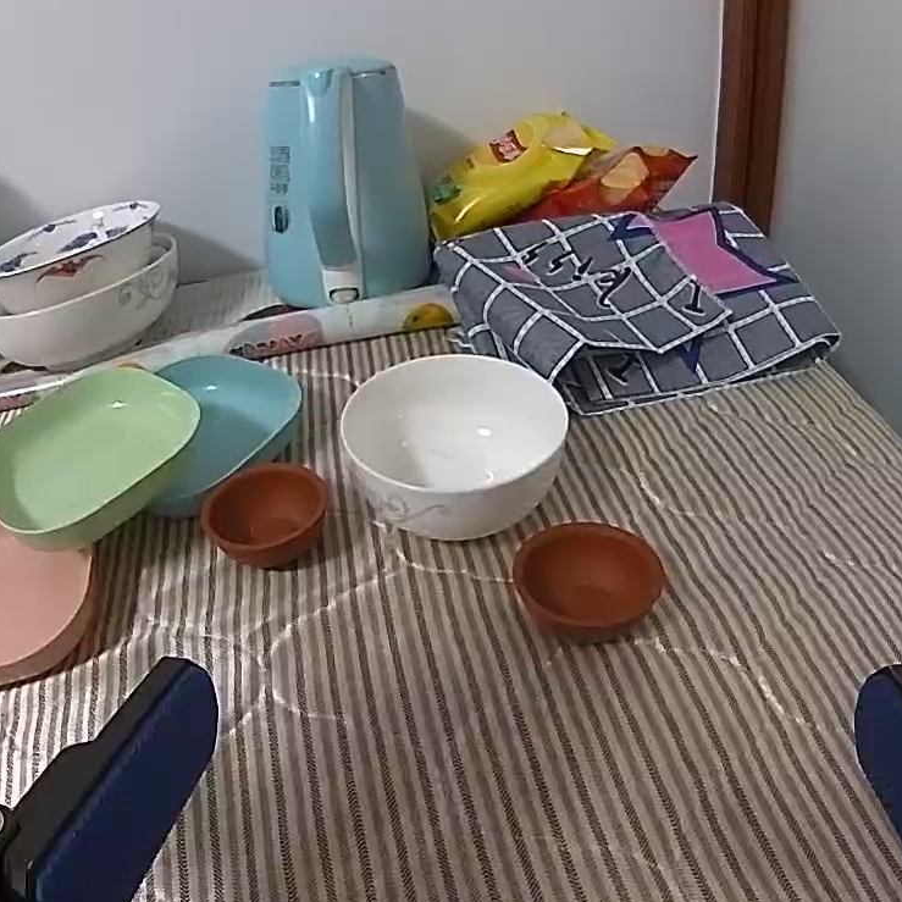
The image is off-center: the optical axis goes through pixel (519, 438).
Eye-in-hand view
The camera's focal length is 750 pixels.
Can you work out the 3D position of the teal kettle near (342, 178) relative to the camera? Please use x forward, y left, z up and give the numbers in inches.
(19.5, 5.4, 7.6)
